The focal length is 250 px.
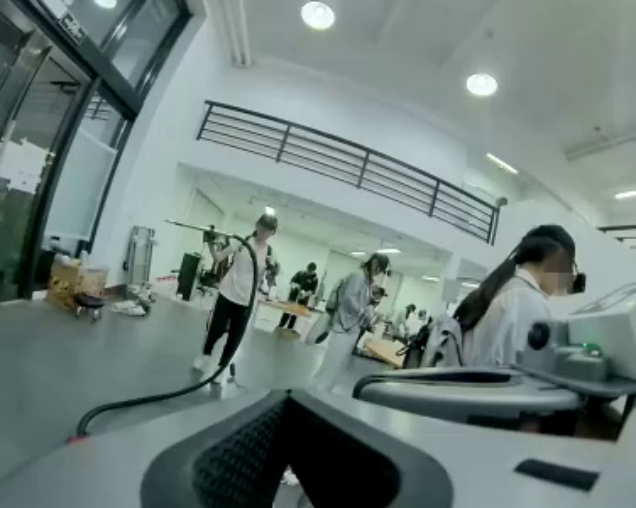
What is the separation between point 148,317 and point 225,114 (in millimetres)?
3949

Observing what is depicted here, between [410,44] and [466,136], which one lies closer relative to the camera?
[410,44]

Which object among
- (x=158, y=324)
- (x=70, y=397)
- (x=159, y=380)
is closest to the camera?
(x=70, y=397)

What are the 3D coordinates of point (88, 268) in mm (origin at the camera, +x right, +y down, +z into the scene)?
(-2555, 127, 2200)

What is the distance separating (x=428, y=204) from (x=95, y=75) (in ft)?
18.47

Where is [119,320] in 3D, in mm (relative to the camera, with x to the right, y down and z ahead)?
(-2322, 771, 2406)

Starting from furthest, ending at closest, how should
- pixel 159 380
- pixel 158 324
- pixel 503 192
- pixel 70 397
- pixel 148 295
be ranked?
pixel 503 192 → pixel 148 295 → pixel 158 324 → pixel 159 380 → pixel 70 397

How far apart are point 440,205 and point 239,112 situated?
442.7 cm

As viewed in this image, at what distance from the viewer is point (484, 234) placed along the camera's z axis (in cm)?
533.7

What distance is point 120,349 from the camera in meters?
1.86

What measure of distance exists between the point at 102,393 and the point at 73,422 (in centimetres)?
37.6

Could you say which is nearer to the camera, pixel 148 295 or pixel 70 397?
pixel 70 397

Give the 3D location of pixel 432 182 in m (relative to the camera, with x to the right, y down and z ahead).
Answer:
(2.397, -1.509, 5.136)

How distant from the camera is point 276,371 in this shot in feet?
9.73

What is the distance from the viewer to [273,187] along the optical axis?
439.6 centimetres

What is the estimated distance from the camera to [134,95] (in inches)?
103.25

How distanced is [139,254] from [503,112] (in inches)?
301.55

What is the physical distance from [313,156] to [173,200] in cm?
280.8

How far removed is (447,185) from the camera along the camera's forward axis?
512.2cm

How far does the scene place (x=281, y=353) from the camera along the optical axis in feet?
12.16

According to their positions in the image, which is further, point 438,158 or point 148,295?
point 438,158

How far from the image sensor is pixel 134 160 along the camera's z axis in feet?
9.29

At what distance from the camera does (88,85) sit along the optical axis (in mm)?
1832
